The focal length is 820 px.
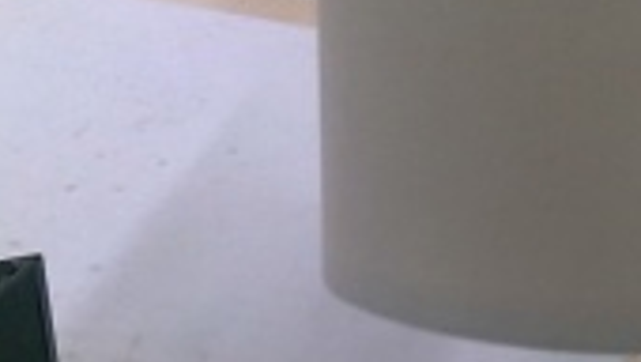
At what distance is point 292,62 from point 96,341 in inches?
10.00

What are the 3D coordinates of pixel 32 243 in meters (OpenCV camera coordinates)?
(-0.106, 0.024, 0.309)

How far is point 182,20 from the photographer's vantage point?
1.710ft

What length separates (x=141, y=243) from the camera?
31.7 cm

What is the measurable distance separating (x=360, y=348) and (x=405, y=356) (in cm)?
1.6

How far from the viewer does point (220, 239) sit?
324mm

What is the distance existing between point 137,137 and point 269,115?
7.0 centimetres

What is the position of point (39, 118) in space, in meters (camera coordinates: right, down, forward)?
(-0.129, -0.028, 0.394)

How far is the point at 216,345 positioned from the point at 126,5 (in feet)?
1.034

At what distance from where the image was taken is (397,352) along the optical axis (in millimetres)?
278

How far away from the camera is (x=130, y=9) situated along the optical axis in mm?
526

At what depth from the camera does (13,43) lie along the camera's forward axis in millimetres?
462

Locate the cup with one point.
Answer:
[571,73]

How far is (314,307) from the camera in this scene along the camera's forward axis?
11.61 inches

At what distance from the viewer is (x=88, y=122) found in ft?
1.296
